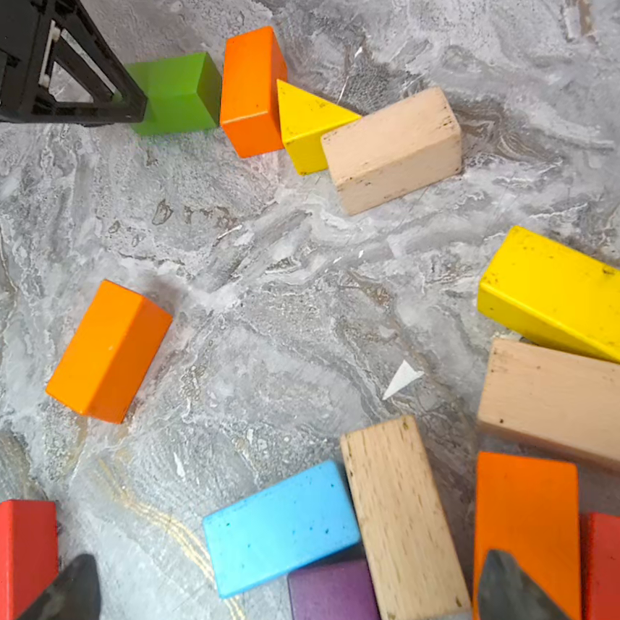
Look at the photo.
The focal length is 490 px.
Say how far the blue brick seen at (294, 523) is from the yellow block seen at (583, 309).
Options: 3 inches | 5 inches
5 inches
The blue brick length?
2 inches
